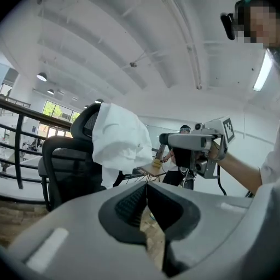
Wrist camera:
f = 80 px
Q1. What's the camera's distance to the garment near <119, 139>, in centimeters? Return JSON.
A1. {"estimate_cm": 22.1}

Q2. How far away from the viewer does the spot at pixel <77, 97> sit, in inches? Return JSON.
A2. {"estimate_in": 179.5}

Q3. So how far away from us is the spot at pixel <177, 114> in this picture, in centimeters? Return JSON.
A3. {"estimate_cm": 240.4}

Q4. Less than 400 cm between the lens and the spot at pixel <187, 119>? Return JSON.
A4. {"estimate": true}

